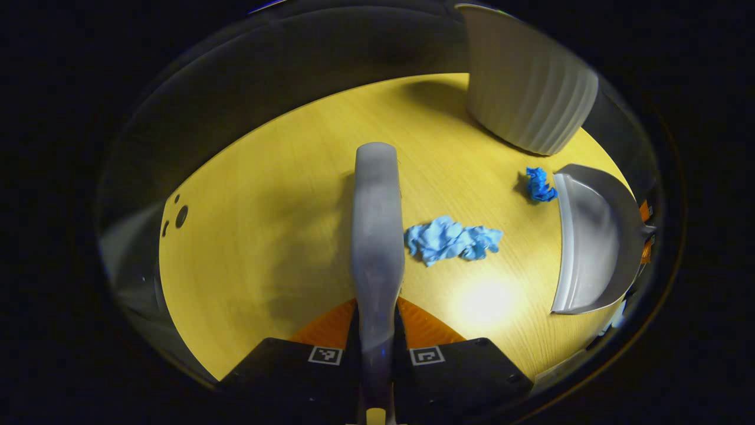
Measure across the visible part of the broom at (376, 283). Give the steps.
Real span: about 3.1 cm
Endpoints: (354, 284), (401, 283)
Span in the image = sqrt((401 - 354)^2 + (284 - 283)^2) = 47 px
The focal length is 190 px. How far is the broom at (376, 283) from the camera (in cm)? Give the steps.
Depth = focal length * real span / span in the image = 190 * 3.1 / 47 = 12.5 cm
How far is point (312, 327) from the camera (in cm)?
9.7
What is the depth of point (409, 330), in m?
0.096
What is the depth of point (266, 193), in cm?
21.3
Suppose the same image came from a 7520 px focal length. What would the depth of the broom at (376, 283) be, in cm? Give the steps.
Depth = focal length * real span / span in the image = 7520 * 3.1 / 47 = 496.0 cm
